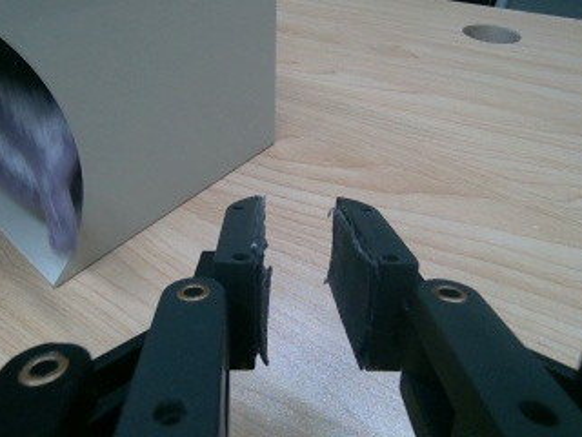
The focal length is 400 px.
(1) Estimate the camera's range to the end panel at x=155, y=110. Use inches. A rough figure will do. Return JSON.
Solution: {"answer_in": 6}
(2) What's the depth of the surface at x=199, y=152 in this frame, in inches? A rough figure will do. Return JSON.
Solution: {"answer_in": 7}
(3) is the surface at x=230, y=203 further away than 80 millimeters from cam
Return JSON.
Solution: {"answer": true}
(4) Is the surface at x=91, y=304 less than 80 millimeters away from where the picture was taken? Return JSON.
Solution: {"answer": false}
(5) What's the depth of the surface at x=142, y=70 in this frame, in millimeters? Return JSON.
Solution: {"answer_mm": 145}
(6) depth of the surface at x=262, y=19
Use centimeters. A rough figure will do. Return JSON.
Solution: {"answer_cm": 18}
